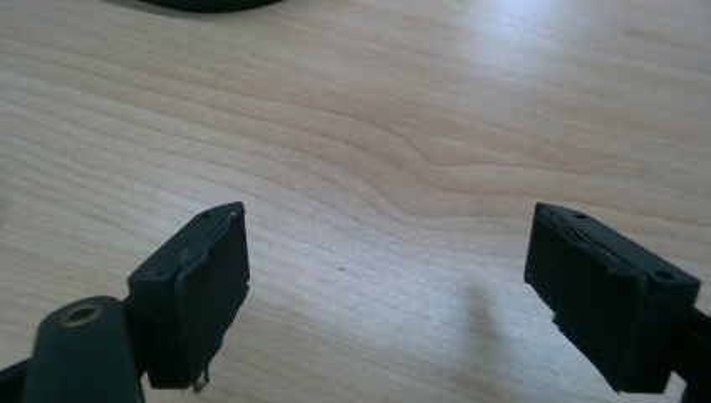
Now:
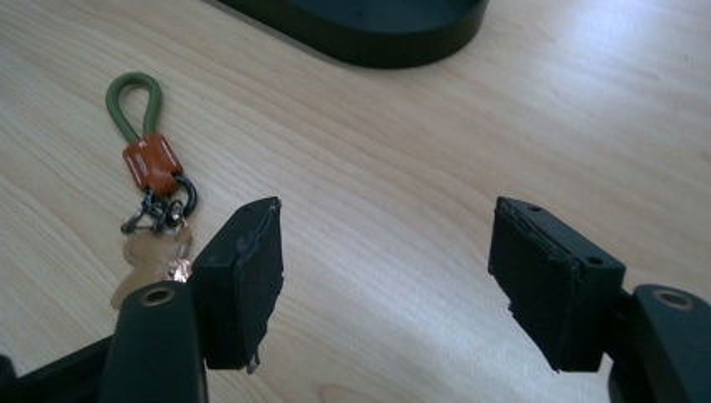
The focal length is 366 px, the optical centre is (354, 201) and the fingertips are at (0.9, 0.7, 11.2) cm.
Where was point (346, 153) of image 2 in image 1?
[199, 116]
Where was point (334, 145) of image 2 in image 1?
[183, 109]
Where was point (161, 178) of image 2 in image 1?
out of view
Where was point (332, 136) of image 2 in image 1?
[180, 100]
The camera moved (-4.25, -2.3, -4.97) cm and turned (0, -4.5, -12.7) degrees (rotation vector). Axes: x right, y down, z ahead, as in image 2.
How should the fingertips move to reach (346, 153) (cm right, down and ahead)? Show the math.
Same point in image 1: (199, 116)
Lens distortion: small
With the camera's turn undone = (199, 116) rotated by (0, 4.5, 12.7) degrees = (253, 90)
Shift in x = 253 − 346 = -93 px
Pixels from centre = 253 − 354 = -101 px
Depth = (focal length × move right − pixels from centre × move ahead) ÷ shift = (366 × (-4.25) − (-101) × (-4.97)) ÷ (-93) = (-1555.5 − 501.97) ÷ (-93) = -2057.47 ÷ (-93) = 22.1 cm
Right of the camera = (x − centre x) × depth ÷ focal length = (346 − 354) × 22.1 ÷ 366 = -0.5 cm
Down from the camera = (y − centre y) × depth ÷ focal length = (153 − 201) × 22.1 ÷ 366 = -2.9 cm
Offset = (right, down, depth) − fingertips = (-0.5, -2.9, 22.1) − (0.9, 0.7, 11.2) = (-1.4, -3.6, 10.9) cm
Between the fingers? no
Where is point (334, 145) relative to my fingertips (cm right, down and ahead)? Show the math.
Same point in image 1: (183, 109)
Lens distortion: small
With the camera's turn undone = (183, 109) rotated by (0, 4.5, 12.7) degrees = (240, 81)
Shift in x = 240 − 334 = -94 px
Pixels from centre = 240 − 354 = -114 px
Depth = (focal length × move right − pixels from centre × move ahead) ÷ shift = (366 × (-4.25) − (-114) × (-4.97)) ÷ (-94) = (-1555.5 − 566.58) ÷ (-94) = -2122.08 ÷ (-94) = 22.6 cm
Right of the camera = (x − centre x) × depth ÷ focal length = (334 − 354) × 22.6 ÷ 366 = -1.2 cm
Down from the camera = (y − centre y) × depth ÷ focal length = (145 − 201) × 22.6 ÷ 366 = -3.5 cm
Offset = (right, down, depth) − fingertips = (-1.2, -3.5, 22.6) − (0.9, 0.7, 11.2) = (-2.1, -4.2, 11.4) cm
Between the fingers? no
